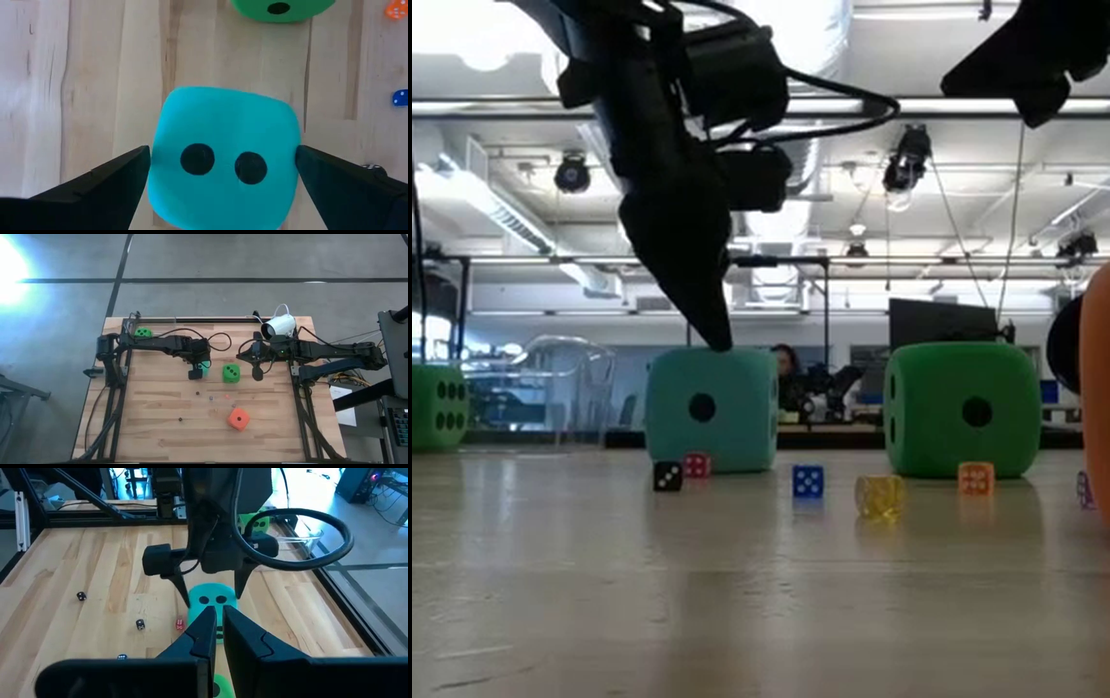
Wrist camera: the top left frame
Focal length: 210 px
Q: What is the distance between the camera and the teal die at pixel (223, 160)?
(A) 204 mm
(B) 108 mm
A: (B) 108 mm
Q: What lateral correction lines the TCP up with the teal die at pixel (223, 160) (mm)?
A: 1 mm to the left.
